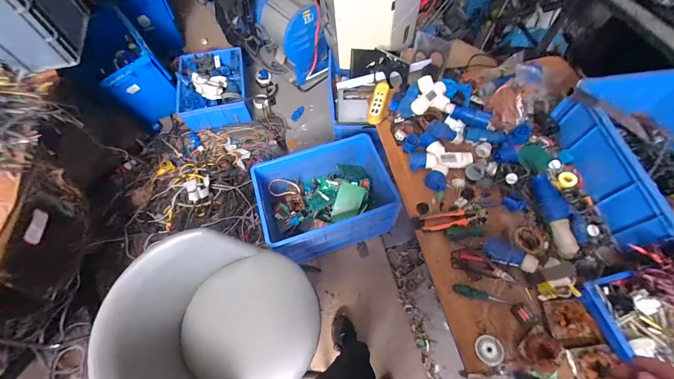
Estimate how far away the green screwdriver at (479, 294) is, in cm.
76.5
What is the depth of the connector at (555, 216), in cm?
81.1
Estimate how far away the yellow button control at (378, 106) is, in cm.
106.8
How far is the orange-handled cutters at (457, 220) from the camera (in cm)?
86.6
